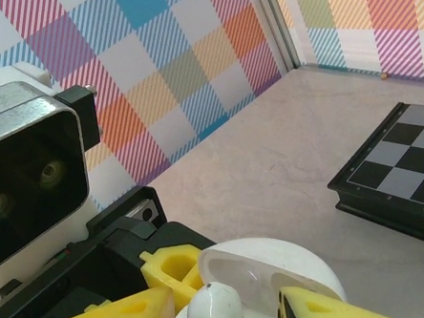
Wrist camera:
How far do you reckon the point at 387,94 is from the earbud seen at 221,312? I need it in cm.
62.9 cm.

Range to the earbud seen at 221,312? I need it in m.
0.099 m.

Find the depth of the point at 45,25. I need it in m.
0.657 m.

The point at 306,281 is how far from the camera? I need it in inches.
3.7 in.

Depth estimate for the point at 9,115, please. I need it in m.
0.101 m.

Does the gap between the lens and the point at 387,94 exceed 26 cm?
Yes.

